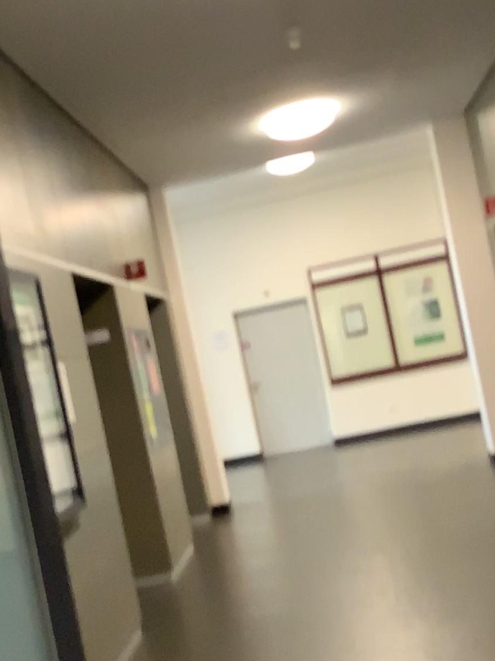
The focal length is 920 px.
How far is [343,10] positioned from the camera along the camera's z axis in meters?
4.95

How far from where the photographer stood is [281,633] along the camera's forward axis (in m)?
4.51

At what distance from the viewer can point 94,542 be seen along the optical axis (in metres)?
4.43

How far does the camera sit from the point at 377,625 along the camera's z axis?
4.37m

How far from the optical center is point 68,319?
475 cm

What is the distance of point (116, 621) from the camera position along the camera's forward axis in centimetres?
450
